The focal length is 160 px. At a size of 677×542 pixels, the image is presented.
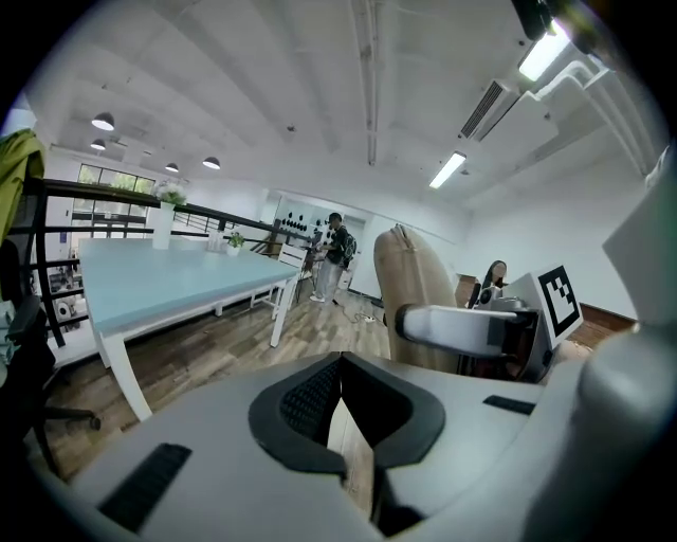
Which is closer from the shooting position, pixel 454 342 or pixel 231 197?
pixel 454 342

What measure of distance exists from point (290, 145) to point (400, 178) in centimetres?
327.4

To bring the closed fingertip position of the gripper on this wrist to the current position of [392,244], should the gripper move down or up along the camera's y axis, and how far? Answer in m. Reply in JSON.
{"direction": "up", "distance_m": 0.079}

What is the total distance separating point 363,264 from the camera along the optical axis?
3.98m

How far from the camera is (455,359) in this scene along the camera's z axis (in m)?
0.10

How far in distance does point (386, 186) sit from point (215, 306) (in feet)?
13.80

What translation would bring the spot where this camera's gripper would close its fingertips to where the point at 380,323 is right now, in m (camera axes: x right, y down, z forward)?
(0.722, 0.834, 2.544)

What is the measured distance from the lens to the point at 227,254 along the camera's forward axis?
91.1cm

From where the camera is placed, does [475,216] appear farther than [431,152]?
Yes

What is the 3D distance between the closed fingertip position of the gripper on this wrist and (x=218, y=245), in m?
1.13

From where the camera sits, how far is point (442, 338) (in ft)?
0.29

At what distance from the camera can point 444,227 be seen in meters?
3.49

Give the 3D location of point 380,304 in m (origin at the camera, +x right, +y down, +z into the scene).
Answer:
(1.007, 0.765, 3.714)

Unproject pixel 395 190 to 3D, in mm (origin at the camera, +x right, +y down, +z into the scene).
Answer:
(1430, -2088, 3628)

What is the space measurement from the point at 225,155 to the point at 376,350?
21.969 ft

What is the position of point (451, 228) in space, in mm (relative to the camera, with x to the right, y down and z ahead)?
(2853, -1128, 3461)

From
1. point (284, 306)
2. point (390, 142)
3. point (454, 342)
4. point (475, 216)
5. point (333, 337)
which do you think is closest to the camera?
point (454, 342)

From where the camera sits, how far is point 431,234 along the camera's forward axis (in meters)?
3.60

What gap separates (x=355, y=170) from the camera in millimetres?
3718

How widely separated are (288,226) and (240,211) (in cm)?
182.5

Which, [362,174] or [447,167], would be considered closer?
[447,167]

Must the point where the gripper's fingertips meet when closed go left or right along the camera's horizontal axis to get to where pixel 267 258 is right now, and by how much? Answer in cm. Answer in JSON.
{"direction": "left", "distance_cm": 58.3}

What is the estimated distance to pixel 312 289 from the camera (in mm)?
3262

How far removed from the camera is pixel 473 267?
2875 millimetres

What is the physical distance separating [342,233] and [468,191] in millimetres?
3098

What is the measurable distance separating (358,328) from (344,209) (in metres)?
3.56

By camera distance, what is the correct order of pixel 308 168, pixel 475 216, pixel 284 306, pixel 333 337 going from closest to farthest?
1. pixel 284 306
2. pixel 333 337
3. pixel 475 216
4. pixel 308 168
